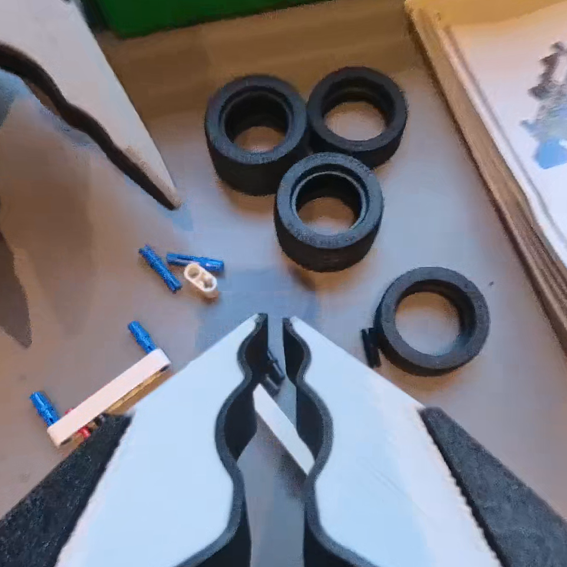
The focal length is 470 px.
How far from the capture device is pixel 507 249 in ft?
0.685

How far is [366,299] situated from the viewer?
0.202 meters

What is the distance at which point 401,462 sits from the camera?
0.263 ft

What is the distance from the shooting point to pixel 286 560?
6.47 inches

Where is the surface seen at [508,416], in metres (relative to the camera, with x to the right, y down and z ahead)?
(0.090, 0.054, 0.182)

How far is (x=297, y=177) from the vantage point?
0.198 meters

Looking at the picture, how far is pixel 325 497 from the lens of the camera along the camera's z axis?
0.237ft

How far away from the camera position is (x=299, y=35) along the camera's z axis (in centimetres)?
25.2

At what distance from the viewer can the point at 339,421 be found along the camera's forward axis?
0.298 ft

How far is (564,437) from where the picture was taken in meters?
0.179
